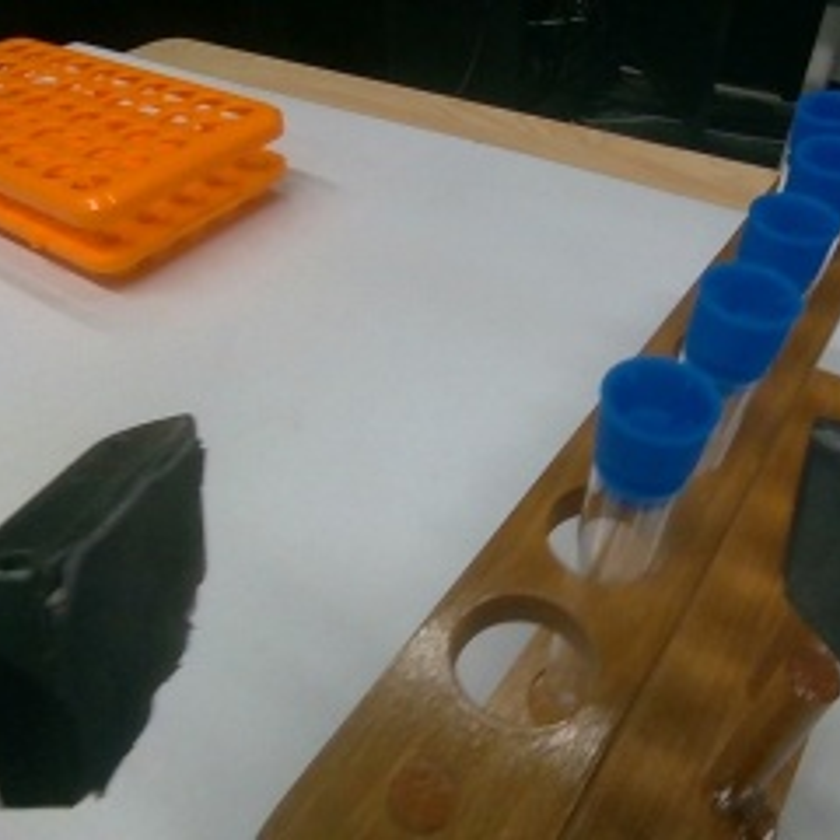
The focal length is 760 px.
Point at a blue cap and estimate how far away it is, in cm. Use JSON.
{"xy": [659, 397], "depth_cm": 11.0}
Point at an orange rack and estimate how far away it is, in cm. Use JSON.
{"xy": [82, 148], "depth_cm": 36.2}
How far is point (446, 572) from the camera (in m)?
0.236
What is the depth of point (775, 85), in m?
1.912
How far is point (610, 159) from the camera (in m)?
0.479
